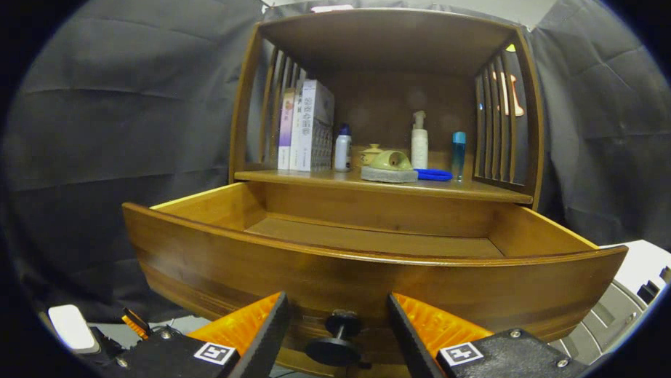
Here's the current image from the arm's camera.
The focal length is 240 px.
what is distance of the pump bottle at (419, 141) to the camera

approximately 58cm

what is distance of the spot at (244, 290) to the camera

approximately 15cm

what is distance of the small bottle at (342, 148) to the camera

approximately 57cm

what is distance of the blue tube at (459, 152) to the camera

approximately 54cm

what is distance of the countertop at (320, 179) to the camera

approximately 38cm

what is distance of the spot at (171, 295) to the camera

approximately 18cm

